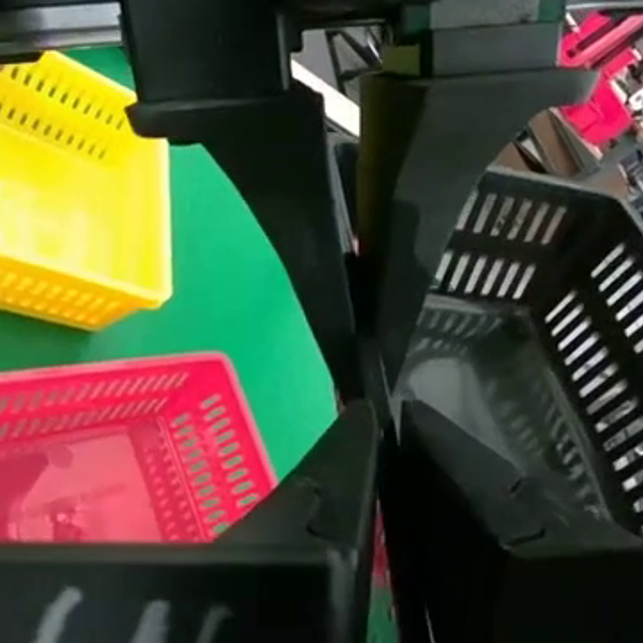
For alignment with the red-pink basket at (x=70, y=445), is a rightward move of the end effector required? No
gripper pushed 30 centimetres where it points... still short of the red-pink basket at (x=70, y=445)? No
